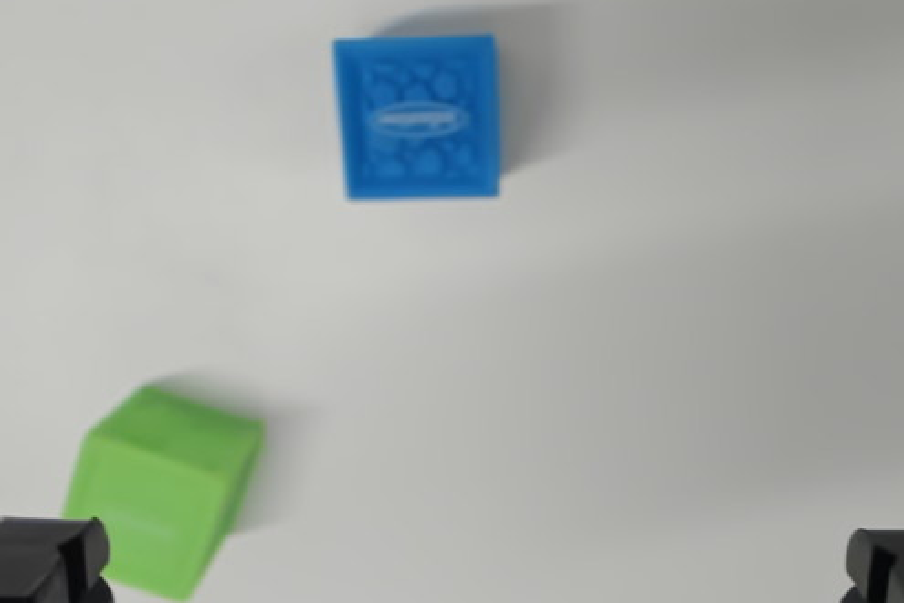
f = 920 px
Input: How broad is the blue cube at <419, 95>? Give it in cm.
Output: 5.3 centimetres
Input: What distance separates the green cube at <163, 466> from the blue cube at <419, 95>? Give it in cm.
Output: 16.7 centimetres
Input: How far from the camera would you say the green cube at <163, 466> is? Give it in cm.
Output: 34.6 centimetres
